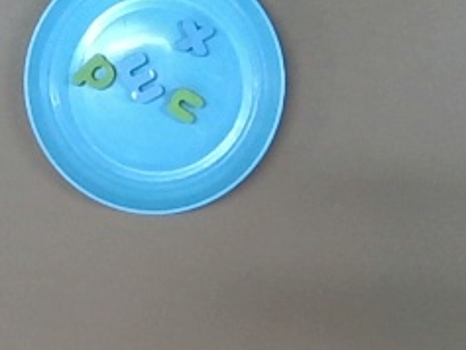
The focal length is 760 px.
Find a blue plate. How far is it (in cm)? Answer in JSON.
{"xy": [154, 59], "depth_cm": 59.3}
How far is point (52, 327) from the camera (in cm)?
64.1
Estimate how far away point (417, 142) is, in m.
0.608
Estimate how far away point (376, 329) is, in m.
0.635
